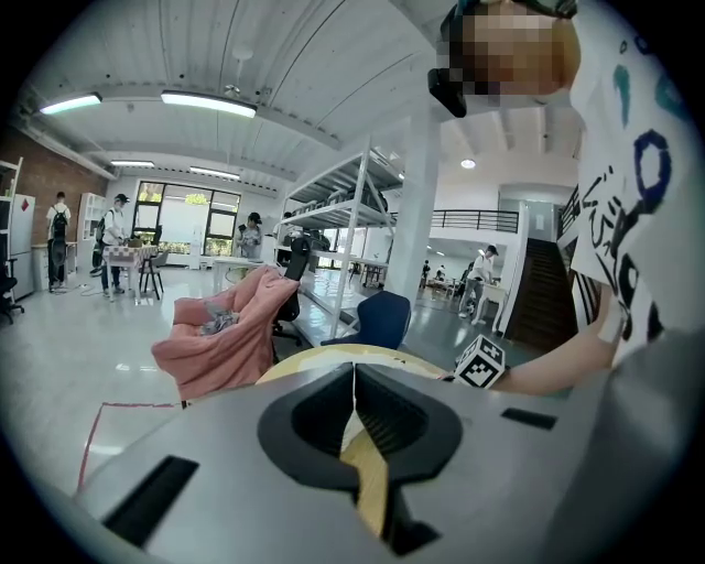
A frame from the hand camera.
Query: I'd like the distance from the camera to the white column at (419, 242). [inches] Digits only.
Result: 52.1
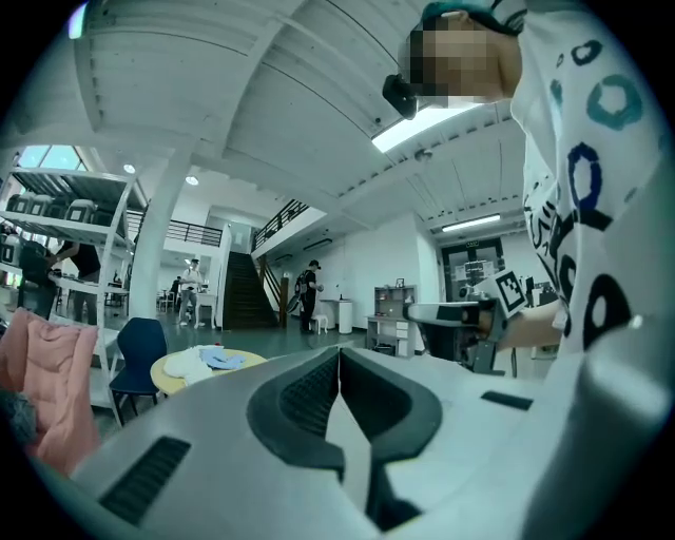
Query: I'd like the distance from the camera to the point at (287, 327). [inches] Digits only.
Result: 149.2
